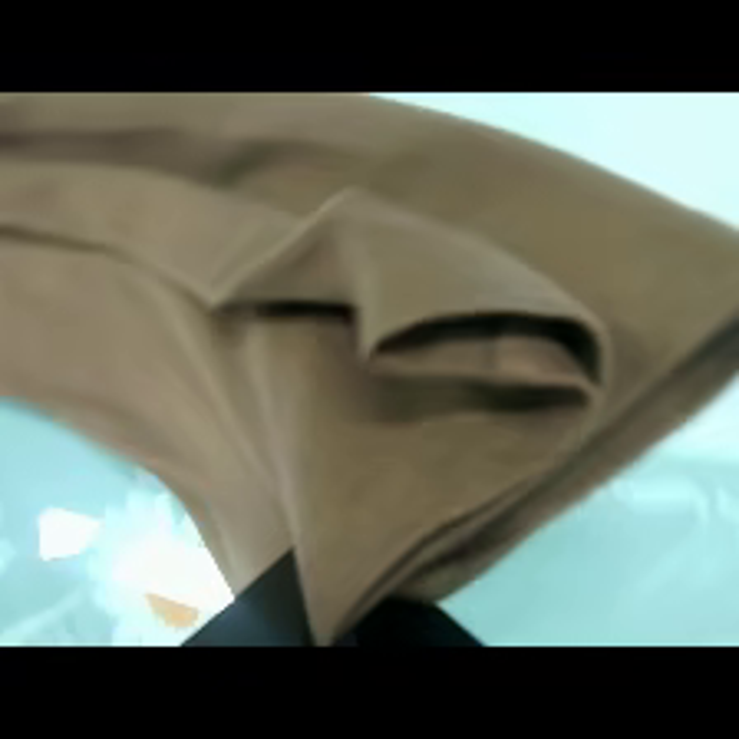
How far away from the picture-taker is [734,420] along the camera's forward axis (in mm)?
245

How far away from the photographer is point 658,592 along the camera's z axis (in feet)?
0.90

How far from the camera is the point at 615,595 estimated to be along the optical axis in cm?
28.1

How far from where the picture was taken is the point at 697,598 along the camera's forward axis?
0.27 metres

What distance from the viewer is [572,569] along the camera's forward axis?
286 mm

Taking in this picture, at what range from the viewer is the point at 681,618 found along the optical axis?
272 millimetres

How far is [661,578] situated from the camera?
27.1 centimetres

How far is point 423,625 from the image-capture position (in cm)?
13.9
